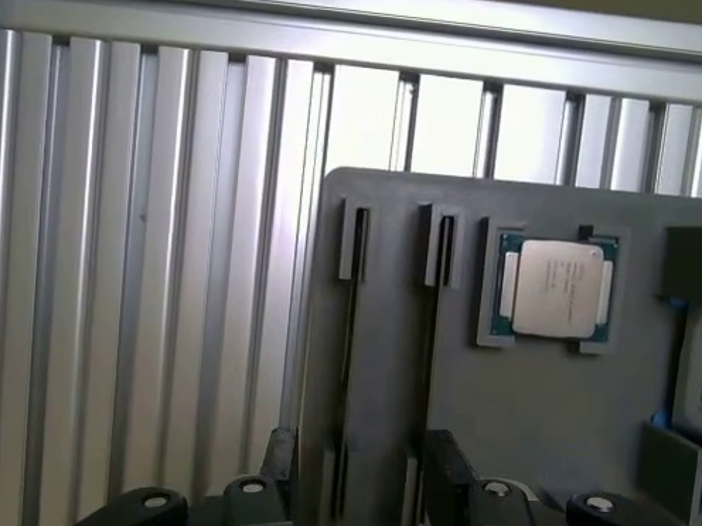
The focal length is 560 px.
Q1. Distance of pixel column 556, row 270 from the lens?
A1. ~25.0 centimetres

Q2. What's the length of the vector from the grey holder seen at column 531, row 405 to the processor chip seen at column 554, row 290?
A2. ~5.7 centimetres

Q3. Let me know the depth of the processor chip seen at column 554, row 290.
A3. ~25.0 centimetres

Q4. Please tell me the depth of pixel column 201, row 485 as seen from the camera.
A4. ~25.8 centimetres

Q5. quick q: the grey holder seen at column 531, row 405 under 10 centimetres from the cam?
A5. no

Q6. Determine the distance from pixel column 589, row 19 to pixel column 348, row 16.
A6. ~11.2 centimetres

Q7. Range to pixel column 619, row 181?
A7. ~27.4 centimetres

